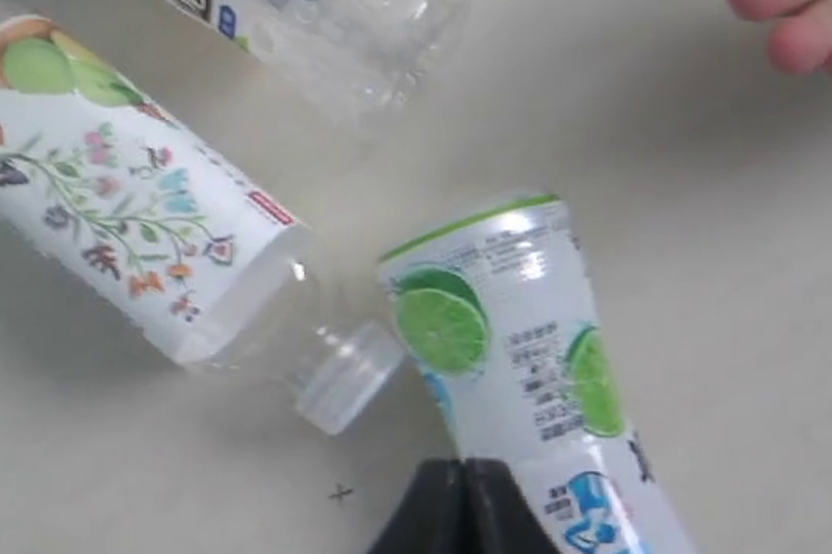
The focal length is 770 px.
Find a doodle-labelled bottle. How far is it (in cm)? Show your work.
Position in the image: (113, 189)
Edge pixels: (92, 286), (205, 147)
Span in the image = √((205 - 92)² + (286 - 147)²) = 179 px
Real span ≈ 5.7 cm
Depth = focal length × real span / span in the image = 770 × 5.7 / 179 = 24.5 cm
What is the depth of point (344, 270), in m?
0.30
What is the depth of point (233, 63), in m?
0.30
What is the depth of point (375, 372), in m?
0.26
